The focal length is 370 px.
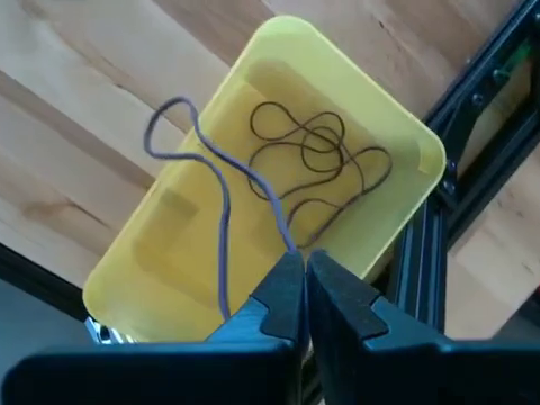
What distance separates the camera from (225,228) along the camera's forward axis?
0.847 feet

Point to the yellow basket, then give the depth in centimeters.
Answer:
(188,243), 25.8 centimeters

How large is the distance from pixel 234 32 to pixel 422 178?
0.146m

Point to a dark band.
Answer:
(201, 158)

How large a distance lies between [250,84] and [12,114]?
0.482ft

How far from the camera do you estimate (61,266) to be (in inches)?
9.76

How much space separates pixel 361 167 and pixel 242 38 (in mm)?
117

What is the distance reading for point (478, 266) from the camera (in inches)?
11.93

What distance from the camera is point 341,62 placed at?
18.8 centimetres

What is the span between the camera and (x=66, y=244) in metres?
0.245

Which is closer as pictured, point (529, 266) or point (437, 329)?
point (437, 329)

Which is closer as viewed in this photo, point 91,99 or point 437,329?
point 437,329

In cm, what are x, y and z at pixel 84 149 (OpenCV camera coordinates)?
(-11.8, -3.4, 23.3)

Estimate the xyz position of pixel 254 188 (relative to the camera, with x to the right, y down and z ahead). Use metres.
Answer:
(-0.011, -0.010, 0.256)

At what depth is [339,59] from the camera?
186 mm

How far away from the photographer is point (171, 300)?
26.4 cm

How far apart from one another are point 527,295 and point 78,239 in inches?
14.48

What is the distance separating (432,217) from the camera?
0.675 ft

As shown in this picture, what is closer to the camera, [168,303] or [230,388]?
[230,388]
